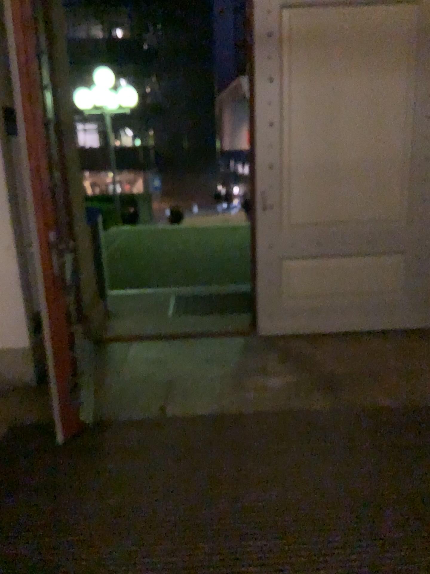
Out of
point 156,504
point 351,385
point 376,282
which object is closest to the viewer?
point 156,504

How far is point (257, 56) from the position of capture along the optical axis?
3.52 m

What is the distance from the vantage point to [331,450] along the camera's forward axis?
250cm

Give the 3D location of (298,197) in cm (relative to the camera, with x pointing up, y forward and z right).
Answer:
(65, 379, 65)

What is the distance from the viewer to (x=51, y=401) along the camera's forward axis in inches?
99.8

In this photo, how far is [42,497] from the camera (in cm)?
223

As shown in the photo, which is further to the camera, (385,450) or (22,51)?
(385,450)

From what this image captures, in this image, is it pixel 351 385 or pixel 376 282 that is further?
pixel 376 282

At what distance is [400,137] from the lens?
12.1 feet

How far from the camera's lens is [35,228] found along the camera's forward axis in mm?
2385

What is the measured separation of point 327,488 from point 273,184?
89.9 inches

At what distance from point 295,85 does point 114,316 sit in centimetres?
259

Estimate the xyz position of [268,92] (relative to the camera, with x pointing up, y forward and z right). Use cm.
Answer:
(139, 359, 40)

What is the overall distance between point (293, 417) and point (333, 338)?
1.28m

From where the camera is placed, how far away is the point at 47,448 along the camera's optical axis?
2602 millimetres

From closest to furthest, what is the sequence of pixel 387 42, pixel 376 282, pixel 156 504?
pixel 156 504 < pixel 387 42 < pixel 376 282

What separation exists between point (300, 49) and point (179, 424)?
273cm

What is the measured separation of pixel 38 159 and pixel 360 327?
285 cm

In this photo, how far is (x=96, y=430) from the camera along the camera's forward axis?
9.02ft

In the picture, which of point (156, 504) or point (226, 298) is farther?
point (226, 298)

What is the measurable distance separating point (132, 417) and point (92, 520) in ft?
2.70

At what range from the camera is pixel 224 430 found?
2717 millimetres

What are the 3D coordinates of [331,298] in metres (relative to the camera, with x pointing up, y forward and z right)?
(-0.14, 3.99, 0.96)
